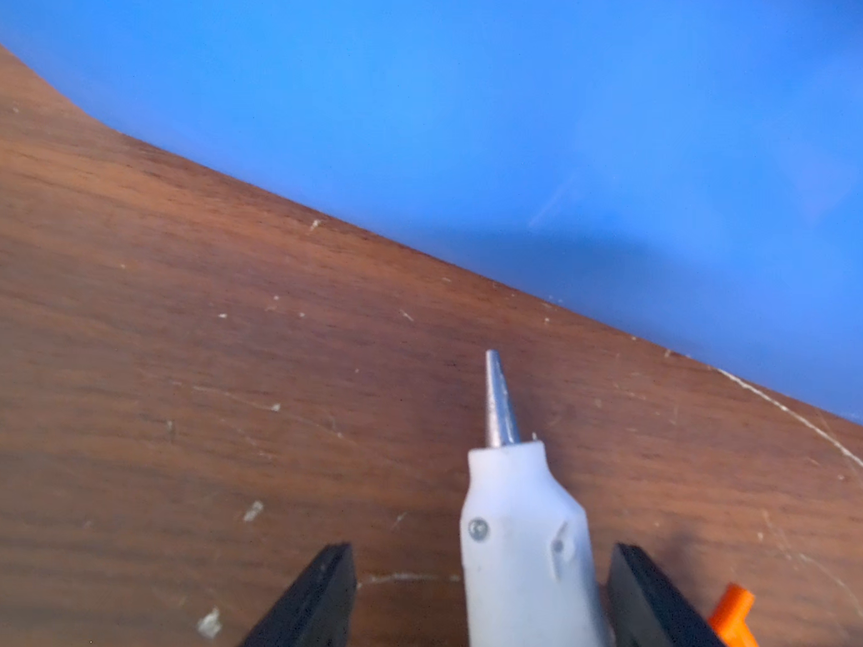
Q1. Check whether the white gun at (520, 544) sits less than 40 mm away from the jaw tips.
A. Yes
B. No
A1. A

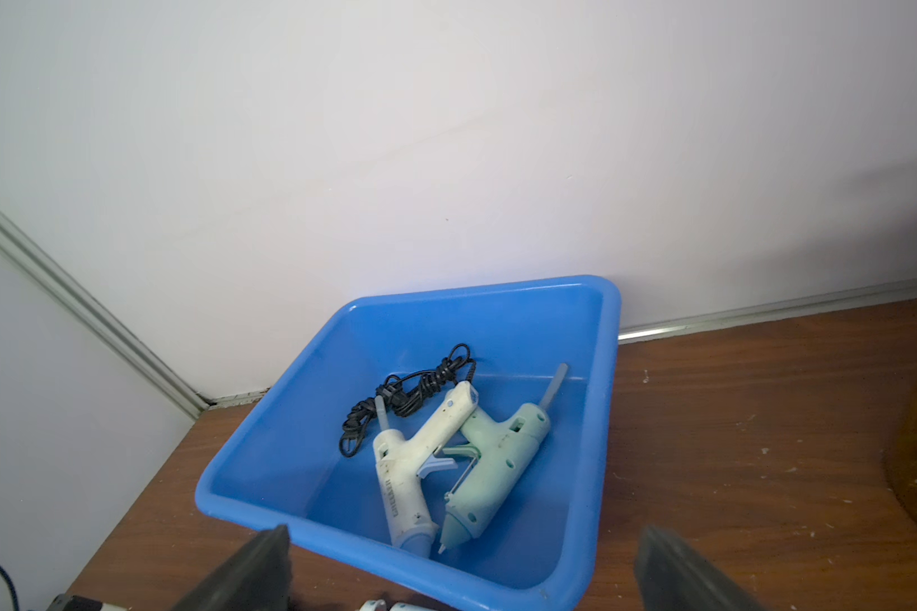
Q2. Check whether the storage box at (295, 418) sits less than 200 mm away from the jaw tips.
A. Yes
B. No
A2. B

